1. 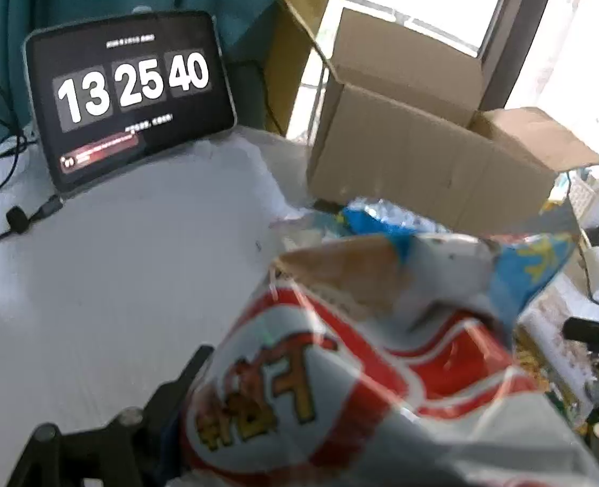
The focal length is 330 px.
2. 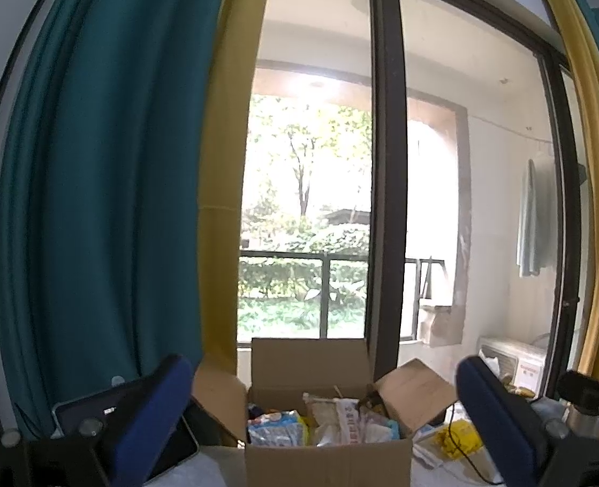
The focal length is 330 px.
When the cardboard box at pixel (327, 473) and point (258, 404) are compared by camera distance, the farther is point (258, 404).
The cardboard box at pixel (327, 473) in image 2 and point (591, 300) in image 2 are 107 centimeters apart.
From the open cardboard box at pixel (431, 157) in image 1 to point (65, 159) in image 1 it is 35 centimeters.
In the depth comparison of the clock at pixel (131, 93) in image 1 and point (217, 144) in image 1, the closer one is the clock at pixel (131, 93) in image 1.
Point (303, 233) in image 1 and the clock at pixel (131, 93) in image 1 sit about 25 centimeters from each other.
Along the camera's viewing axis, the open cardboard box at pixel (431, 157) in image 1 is 28 centimeters out.
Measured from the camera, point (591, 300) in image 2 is 80 centimeters away.
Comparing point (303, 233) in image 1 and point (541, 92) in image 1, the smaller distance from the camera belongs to point (303, 233) in image 1.
